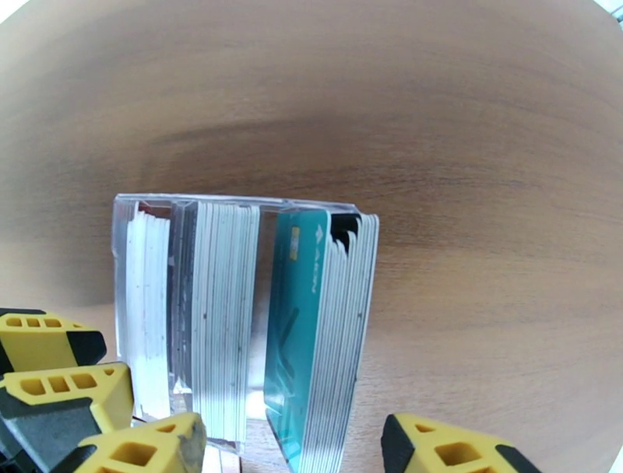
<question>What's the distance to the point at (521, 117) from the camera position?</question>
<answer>157 mm</answer>
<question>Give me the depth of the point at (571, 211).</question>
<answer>161 mm</answer>
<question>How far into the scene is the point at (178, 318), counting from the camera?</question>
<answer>116 mm</answer>
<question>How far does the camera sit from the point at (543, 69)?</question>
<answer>152 mm</answer>
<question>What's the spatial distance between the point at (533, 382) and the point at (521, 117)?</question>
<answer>179 mm</answer>
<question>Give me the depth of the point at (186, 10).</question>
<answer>157 mm</answer>
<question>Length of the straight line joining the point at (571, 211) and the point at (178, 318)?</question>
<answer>238 mm</answer>
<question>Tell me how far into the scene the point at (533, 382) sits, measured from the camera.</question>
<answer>173 mm</answer>
